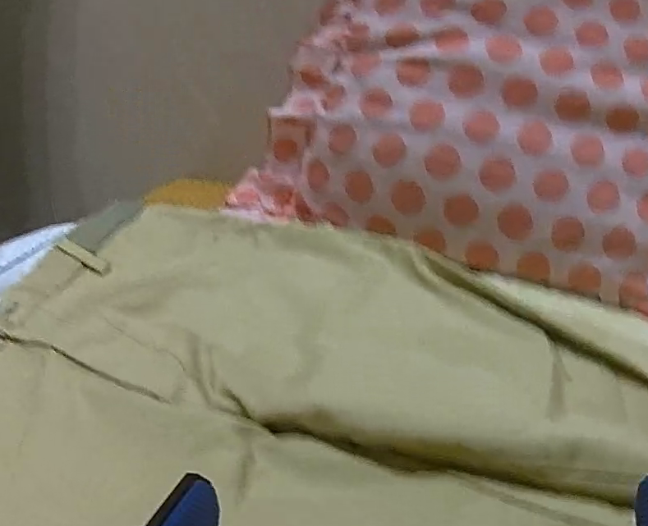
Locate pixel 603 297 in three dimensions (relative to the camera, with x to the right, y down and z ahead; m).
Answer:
(0.231, 0.024, 0.376)

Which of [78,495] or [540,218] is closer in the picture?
[78,495]

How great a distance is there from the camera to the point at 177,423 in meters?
0.223

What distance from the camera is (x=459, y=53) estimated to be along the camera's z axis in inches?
15.39

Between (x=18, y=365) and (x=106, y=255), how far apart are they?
129 mm

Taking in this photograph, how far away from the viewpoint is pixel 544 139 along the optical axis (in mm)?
376

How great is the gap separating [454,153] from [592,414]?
239 mm

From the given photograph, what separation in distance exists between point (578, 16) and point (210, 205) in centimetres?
39.0

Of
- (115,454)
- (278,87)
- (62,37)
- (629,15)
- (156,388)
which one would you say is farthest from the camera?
(62,37)

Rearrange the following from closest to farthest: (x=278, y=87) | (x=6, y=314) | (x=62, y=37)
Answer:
1. (x=6, y=314)
2. (x=278, y=87)
3. (x=62, y=37)

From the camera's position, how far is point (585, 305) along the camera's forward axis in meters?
0.371

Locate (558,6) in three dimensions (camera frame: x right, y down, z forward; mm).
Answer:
(185, -230, 363)

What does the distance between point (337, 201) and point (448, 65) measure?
0.501 ft

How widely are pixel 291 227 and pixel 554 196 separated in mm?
219

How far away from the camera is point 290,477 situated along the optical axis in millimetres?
204

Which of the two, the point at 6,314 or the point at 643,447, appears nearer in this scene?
the point at 643,447

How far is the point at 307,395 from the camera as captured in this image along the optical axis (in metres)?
0.225

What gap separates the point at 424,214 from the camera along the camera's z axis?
1.368 ft

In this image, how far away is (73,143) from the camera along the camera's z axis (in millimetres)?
689

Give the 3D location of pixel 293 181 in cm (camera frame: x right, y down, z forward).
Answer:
(-3.1, -8.0, 49.7)

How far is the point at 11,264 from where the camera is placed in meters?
0.330

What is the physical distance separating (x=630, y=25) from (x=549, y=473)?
15.01 inches

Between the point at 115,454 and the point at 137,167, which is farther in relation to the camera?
the point at 137,167
